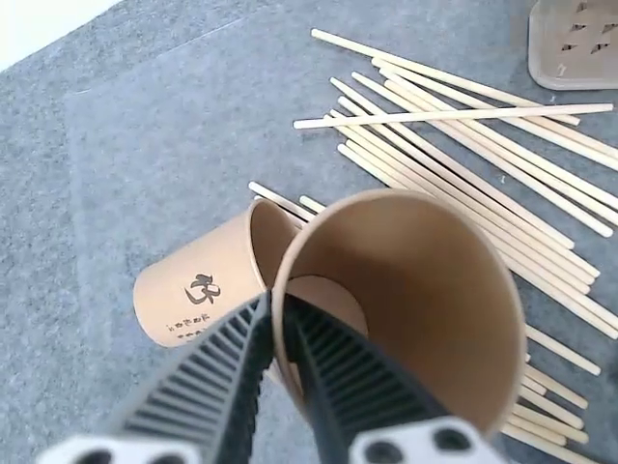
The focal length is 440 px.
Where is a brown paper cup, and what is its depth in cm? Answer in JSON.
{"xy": [181, 294], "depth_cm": 23.2}
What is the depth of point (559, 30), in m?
0.27
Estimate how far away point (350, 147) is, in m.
0.30
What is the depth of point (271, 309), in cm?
12.3
